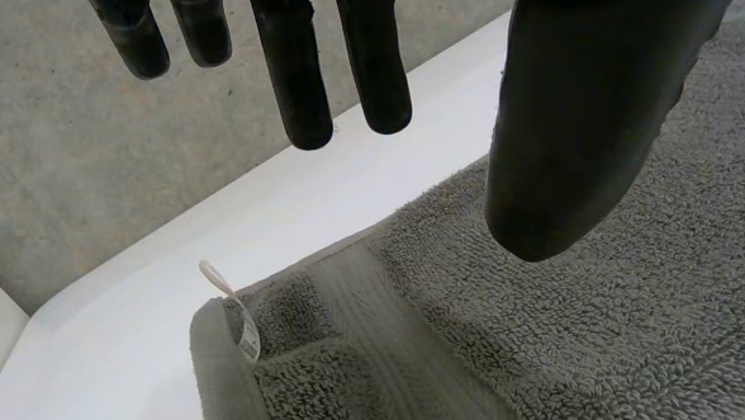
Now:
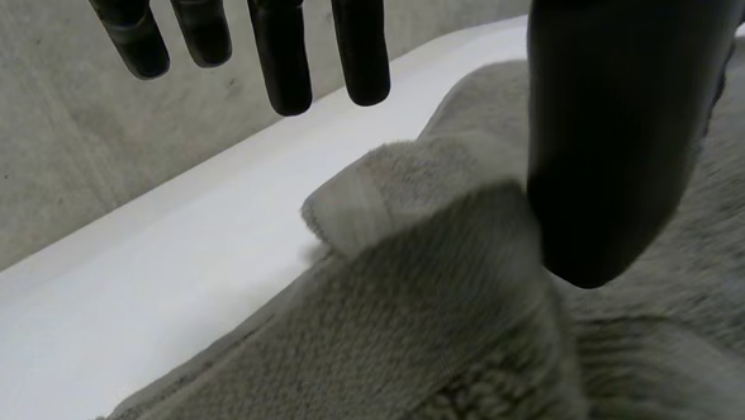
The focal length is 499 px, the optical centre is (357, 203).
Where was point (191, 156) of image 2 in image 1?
[453, 33]
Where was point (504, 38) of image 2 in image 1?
out of view
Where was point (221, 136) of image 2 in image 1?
[478, 14]
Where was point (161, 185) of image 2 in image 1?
[429, 60]
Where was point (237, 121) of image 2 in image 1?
out of view
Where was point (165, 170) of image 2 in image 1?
[432, 46]
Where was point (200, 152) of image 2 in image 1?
[460, 30]
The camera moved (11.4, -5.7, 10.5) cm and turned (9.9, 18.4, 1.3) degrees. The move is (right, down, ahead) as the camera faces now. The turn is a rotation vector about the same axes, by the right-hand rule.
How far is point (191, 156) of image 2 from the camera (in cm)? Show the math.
Match in image 1: (453, 33)
Lens distortion: small
Without the rotation = (453, 33) rotated by (-9.9, -18.4, -1.3) degrees = (287, 126)
Disparity in x = 287 − 191 = 96 px
Pixels from centre = 287 − 357 = -70 px
Depth = (focal length × move right − pixels from centre × move ahead) / disparity = (499 × 11.4 − (-70) × 10.5) / 96 = (5688.6 − (-735)) / 96 = 6423.6 / 96 = 66.9 cm
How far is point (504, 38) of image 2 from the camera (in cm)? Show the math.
Match in image 1: out of view, so can't triangulate
Estimated depth ≈ 71.9 cm
